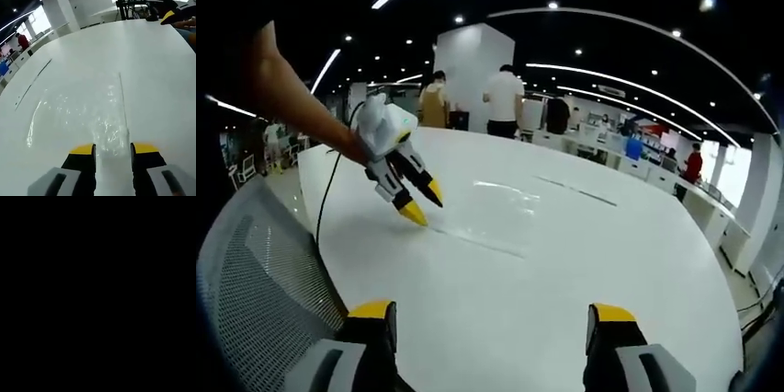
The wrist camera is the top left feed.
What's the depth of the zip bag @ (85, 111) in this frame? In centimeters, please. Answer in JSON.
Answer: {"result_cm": 19.4}
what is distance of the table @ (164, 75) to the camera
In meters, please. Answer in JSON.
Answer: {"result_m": 0.181}
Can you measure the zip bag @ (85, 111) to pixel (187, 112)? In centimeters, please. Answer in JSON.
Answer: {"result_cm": 17.9}
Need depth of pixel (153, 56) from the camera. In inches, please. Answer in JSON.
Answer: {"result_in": 9.0}
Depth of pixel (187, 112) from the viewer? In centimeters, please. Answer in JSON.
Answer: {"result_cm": 11.9}
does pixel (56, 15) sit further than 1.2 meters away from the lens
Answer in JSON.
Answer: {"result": true}
